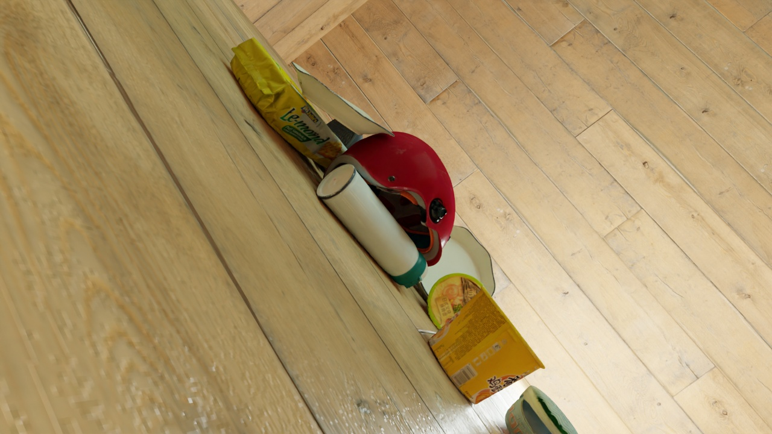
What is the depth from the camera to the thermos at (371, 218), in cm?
84.3
